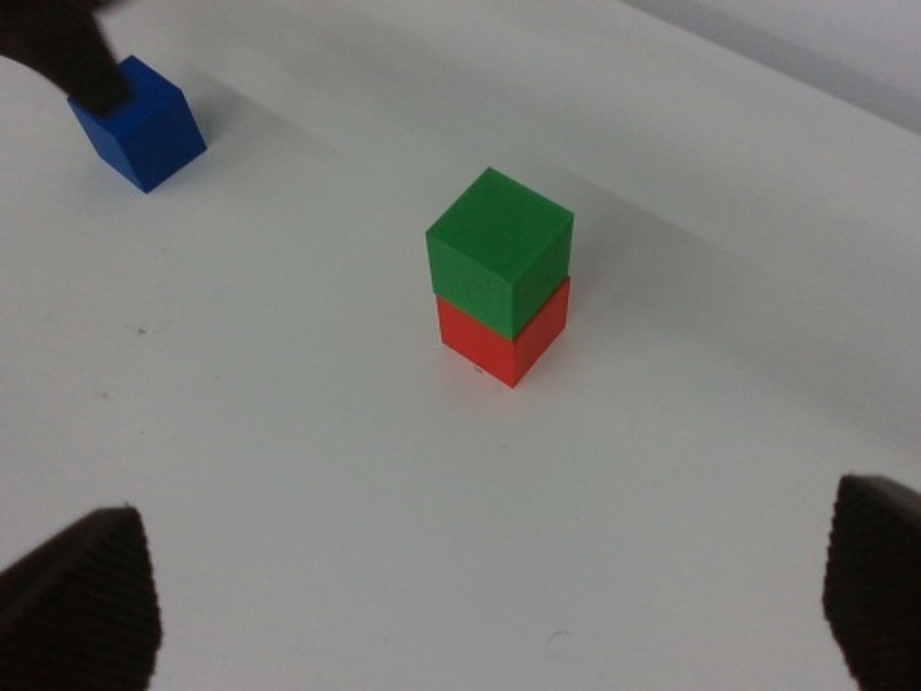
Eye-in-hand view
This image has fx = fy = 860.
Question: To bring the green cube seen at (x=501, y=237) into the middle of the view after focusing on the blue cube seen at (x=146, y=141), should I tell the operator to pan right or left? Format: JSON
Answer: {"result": "right"}

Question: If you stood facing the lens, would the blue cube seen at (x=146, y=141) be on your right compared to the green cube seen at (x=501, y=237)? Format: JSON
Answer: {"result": "yes"}

